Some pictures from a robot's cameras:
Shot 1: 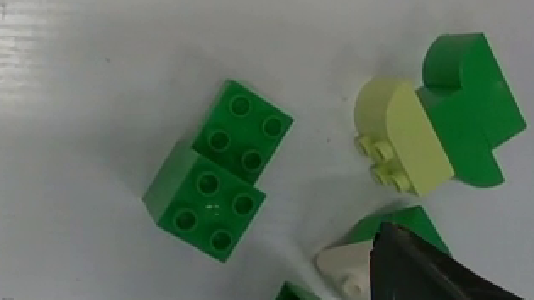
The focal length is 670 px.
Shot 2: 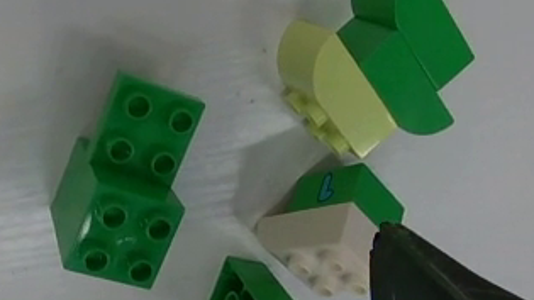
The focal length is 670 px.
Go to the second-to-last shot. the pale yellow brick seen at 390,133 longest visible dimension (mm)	54
